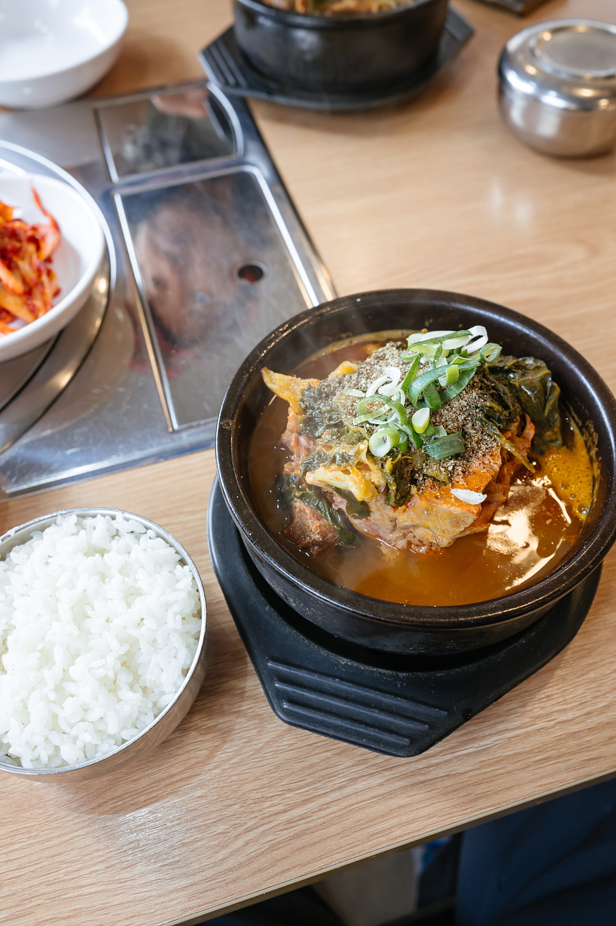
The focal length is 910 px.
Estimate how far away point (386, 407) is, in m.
0.422
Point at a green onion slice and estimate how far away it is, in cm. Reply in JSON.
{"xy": [434, 339], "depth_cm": 44.1}
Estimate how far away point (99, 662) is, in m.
0.396
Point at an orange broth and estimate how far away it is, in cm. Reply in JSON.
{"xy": [468, 557], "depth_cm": 43.2}
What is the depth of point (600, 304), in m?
0.594
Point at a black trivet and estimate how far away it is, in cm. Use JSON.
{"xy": [368, 675], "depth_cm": 41.7}
